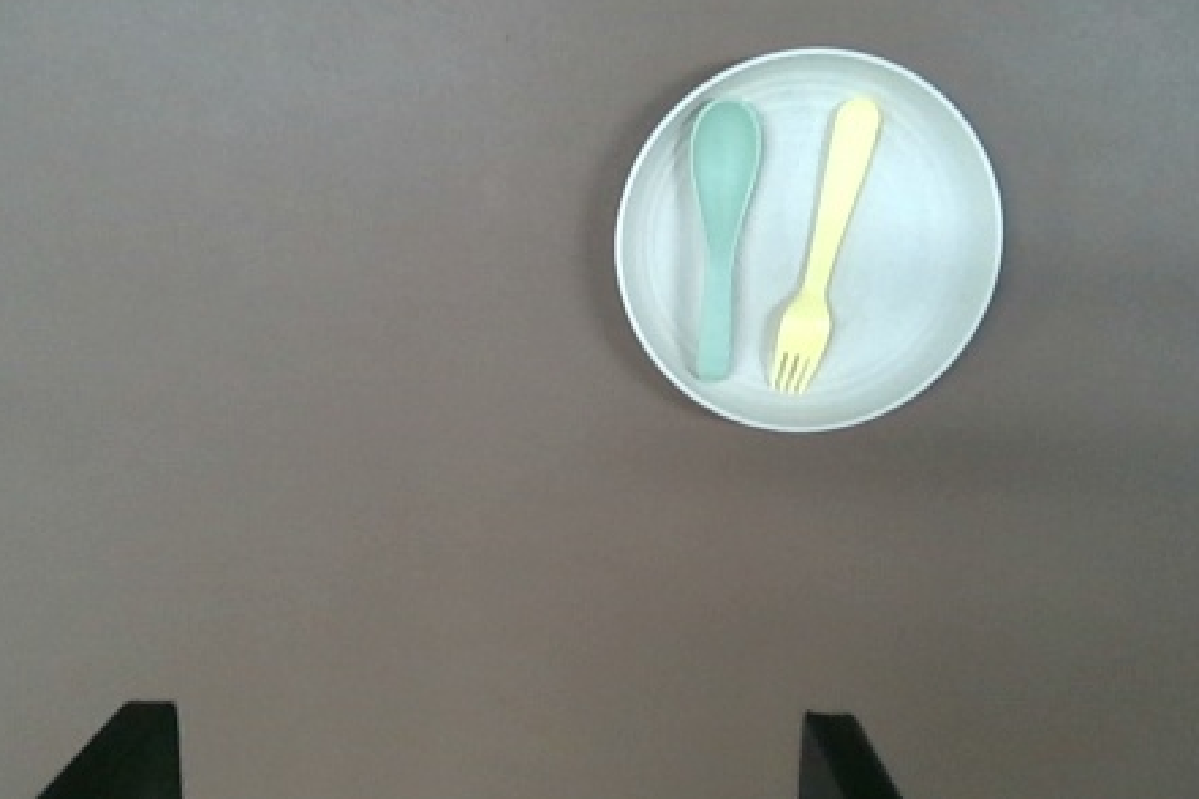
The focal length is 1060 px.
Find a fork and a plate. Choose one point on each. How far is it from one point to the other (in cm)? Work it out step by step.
Fork: at (806, 327), depth ≈ 57.0 cm
Plate: at (914, 278), depth ≈ 56.9 cm
Offset across the image ≈ 6.5 cm
Depth offset = 57.0 − 56.9 = 0.1 cm
Distance = √(offset across the image² + depth offset²) = √(6.5² + 0.1²) = 6.5 cm
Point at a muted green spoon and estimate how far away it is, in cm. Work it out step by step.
Pixel: (727, 129)
Edges: (725, 101), (725, 376)
Span in pixels = 376 − 101 = 275 px
Actual span ≈ 14.7 cm
Distance from the camera = focal length × actual span ÷ span in pixels = 1060 × 14.7 ÷ 275 = 56.7 cm
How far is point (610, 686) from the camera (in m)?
0.631
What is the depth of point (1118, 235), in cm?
56.1
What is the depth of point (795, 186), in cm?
56.3
